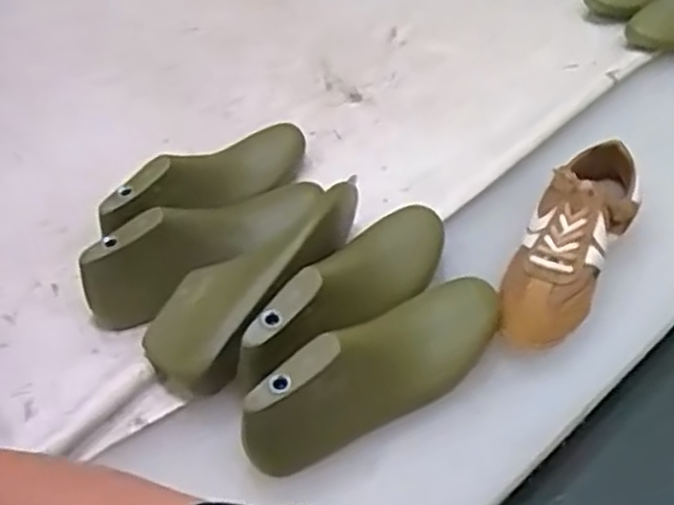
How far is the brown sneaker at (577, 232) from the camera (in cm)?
70.5
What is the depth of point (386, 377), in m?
0.577
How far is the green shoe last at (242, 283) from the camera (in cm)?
69.4
